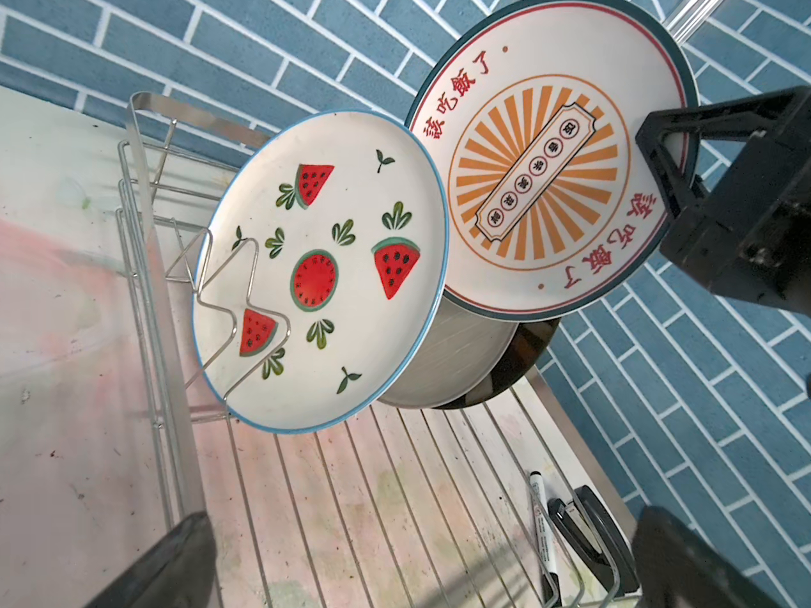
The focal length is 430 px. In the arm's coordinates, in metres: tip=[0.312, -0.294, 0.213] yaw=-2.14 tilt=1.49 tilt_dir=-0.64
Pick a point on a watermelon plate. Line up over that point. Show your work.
Watermelon plate: pixel (320, 271)
Where the gripper would land: below the image
Offset right in the image: about -0.014 m
Offset up in the image: about 0.195 m
Image right, in the arm's axes = (cos(yaw), sin(yaw)) = (cos(-2.14), sin(-2.14)) = (-0.539, -0.842)
Image up, in the arm's axes = (-sin(yaw), cos(yaw)) = (0.842, -0.539)
Move = offset right * image right + offset up * image up = -0.014 * (-0.539, -0.842) + 0.195 * (0.842, -0.539) = (0.172, -0.093) m
Target = tip + move = (0.312, -0.294) + (0.172, -0.093) = (0.484, -0.387) m
Length of the move = sqrt(0.172^2 + (-0.093)^2) = 0.196 m
Lined up before the move (within 0.02 m)? 0.196 >= 0.02, so no
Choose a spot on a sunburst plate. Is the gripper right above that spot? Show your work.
Sunburst plate: pixel (544, 178)
Where the gripper would land: below the image
Offset right in the image: about 0.059 m
Offset up in the image: about 0.195 m
Image right, in the arm's axes = (cos(yaw), sin(yaw)) = (cos(-2.14), sin(-2.14)) = (-0.539, -0.842)
Image up, in the arm's axes = (-sin(yaw), cos(yaw)) = (0.842, -0.539)
Move = offset right * image right + offset up * image up = 0.059 * (-0.539, -0.842) + 0.195 * (0.842, -0.539) = (0.132, -0.155) m
Target = tip + move = (0.312, -0.294) + (0.132, -0.155) = (0.444, -0.449) m
Length of the move = sqrt(0.132^2 + (-0.155)^2) = 0.204 m
Lined up (within 0.02 m)? 0.204 >= 0.02, so no
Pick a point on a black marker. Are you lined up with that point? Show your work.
Black marker: pixel (539, 514)
Where the gripper would land: below the image
Offset right in the image: about 0.310 m
Offset up in the image: about 0.197 m
Image right, in the arm's axes = (cos(yaw), sin(yaw)) = (cos(-2.14), sin(-2.14)) = (-0.539, -0.842)
Image up, in the arm's axes = (-sin(yaw), cos(yaw)) = (0.842, -0.539)
Move = offset right * image right + offset up * image up = 0.310 * (-0.539, -0.842) + 0.197 * (0.842, -0.539) = (-0.001, -0.367) m
Target = tip + move = (0.312, -0.294) + (-0.001, -0.367) = (0.311, -0.661) m
Length of the move = sqrt((-0.001)^2 + (-0.367)^2) = 0.367 m
Lined up (within 0.02 m)? 0.367 >= 0.02, so no
